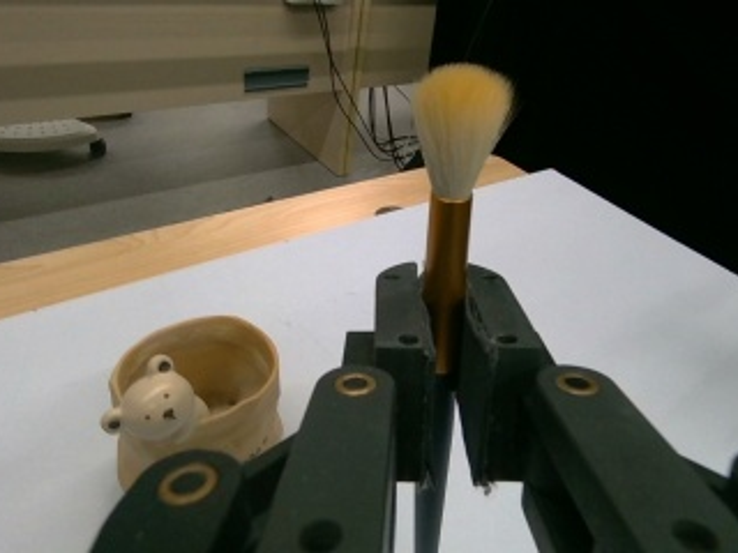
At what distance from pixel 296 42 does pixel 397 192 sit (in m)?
1.070

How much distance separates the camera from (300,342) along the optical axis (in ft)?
1.204

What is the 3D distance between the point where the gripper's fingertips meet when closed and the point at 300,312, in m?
0.287

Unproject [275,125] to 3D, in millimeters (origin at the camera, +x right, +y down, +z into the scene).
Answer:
(-385, -627, 2077)

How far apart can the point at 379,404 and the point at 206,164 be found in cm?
182.1

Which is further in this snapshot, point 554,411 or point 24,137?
point 24,137

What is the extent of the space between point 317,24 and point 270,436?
1.464 metres

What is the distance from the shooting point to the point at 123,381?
0.767 ft

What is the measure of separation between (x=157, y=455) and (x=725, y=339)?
46.0 cm

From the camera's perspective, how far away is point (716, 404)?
0.368 metres

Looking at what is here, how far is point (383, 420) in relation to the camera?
64 mm

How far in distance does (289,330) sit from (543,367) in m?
0.309

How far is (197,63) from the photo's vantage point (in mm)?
1332

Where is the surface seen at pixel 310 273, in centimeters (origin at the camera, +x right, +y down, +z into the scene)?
(-5.0, -0.3, 43.0)

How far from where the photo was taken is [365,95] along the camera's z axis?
1778mm

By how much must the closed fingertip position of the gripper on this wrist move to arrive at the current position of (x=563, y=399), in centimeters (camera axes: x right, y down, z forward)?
(1.3, 1.0, -4.5)

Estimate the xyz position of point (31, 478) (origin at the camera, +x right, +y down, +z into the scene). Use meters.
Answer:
(-0.178, 0.107, 0.266)

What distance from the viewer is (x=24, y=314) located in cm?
35.2

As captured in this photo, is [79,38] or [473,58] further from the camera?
[473,58]

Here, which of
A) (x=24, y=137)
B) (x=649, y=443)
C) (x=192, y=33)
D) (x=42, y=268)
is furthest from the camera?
(x=24, y=137)

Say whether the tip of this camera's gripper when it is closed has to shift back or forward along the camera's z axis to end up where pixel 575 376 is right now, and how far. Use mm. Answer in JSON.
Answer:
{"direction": "back", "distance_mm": 40}

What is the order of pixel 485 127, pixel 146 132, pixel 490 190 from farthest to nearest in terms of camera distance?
pixel 146 132 → pixel 490 190 → pixel 485 127

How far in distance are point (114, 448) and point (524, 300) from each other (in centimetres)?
33.0

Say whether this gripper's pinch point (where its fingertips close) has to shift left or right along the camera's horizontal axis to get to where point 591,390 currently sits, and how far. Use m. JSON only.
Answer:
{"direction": "right", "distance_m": 0.018}

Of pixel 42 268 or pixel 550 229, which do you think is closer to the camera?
pixel 42 268

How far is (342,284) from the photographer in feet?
1.387

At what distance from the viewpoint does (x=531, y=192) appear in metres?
0.611
